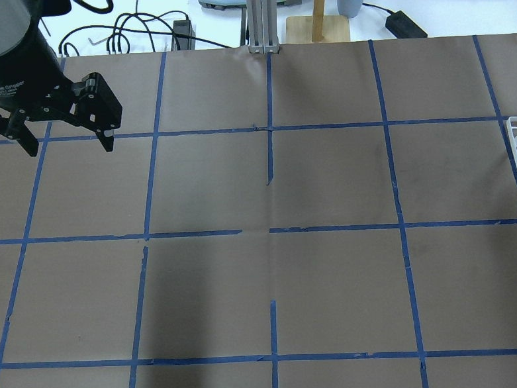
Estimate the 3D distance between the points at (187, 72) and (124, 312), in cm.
56.6
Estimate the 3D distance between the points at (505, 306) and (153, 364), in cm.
61.5
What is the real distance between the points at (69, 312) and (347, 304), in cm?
50.1
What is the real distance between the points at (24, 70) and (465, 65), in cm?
93.2
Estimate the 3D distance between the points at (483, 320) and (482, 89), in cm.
50.9
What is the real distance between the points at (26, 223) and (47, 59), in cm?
57.3
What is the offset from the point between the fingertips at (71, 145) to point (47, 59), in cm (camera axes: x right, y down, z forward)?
3.0, -5.5, -12.7
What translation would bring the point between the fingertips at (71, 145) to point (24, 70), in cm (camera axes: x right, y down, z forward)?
1.9, -3.7, -14.8
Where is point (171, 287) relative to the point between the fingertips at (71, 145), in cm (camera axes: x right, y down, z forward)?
6.3, 20.2, 28.9
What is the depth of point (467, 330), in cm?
78.8
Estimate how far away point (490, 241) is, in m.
0.848
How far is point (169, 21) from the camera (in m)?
1.222
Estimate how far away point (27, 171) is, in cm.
97.7
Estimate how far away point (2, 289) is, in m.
0.866
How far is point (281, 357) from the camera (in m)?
0.783
